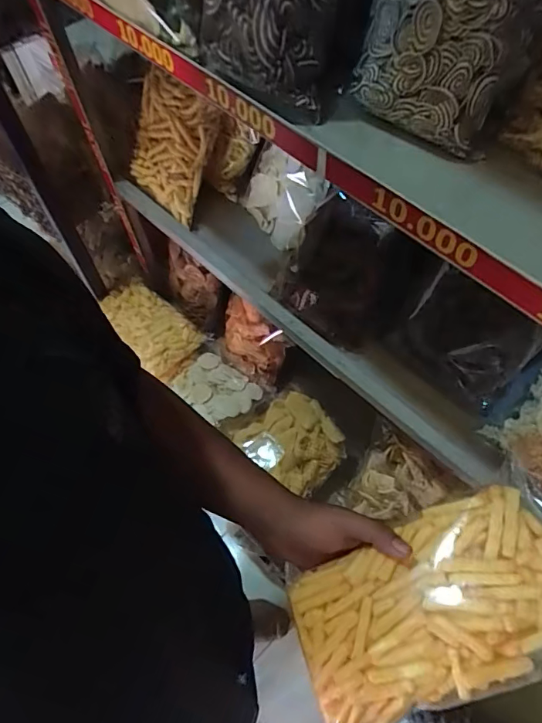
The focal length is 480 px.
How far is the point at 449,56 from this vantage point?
1.089 feet

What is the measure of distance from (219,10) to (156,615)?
2.000 ft

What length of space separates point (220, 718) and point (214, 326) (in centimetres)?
68.7

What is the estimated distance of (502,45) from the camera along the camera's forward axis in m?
0.315

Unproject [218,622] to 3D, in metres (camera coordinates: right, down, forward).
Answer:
(-0.060, 0.299, 0.548)

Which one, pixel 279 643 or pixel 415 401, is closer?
pixel 415 401

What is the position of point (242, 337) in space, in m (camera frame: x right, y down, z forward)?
(-0.055, -0.046, 0.905)

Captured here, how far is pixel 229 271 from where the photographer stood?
72.4 centimetres

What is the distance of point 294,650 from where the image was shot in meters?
1.227

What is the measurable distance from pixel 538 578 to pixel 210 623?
13.97 inches

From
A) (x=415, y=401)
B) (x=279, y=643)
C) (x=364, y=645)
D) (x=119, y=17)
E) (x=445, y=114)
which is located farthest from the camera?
(x=279, y=643)

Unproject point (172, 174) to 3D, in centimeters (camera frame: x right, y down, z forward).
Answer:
(-15.1, -28.7, 73.3)

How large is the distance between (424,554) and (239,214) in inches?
22.92

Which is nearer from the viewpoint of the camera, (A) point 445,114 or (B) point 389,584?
(A) point 445,114

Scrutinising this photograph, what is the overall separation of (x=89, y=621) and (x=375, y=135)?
0.587m

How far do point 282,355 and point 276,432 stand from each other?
0.485 ft

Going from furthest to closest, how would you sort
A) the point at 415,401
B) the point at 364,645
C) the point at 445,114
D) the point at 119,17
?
the point at 415,401, the point at 119,17, the point at 364,645, the point at 445,114

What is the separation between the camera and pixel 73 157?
86.7 centimetres

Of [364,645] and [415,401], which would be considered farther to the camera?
[415,401]

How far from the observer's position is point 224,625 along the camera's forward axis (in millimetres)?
546

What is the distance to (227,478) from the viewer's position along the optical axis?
1.578 ft

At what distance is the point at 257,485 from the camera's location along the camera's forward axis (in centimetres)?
47.3

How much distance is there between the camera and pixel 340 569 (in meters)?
0.421
